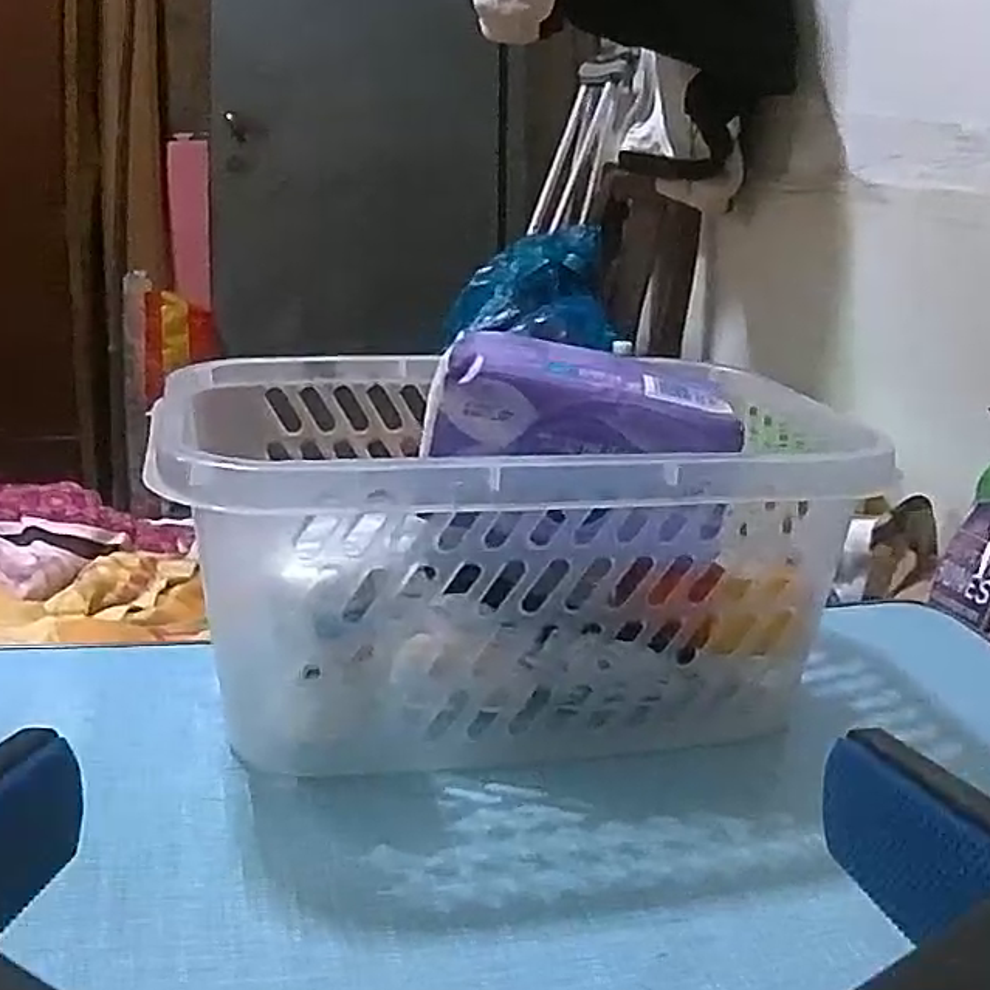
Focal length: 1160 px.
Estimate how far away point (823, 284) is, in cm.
150.4
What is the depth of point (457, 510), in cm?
38.8
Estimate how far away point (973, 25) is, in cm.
113.3
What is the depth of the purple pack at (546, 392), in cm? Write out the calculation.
True size ≈ 11.8 cm
Opposite edges: (430, 393), (716, 391)
Apparent size = √((716 - 430)² + (393 - 391)²) = 286 px
Depth = focal length · true size / apparent size = 1160 · 11.8 / 286 = 47.9 cm
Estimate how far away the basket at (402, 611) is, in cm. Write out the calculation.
True size ≈ 24.7 cm
Opposite edges: (201, 567), (835, 560)
Apparent size = √((835 - 201)² + (567 - 560)²) = 634 px
Depth = focal length · true size / apparent size = 1160 · 24.7 / 634 = 45.2 cm
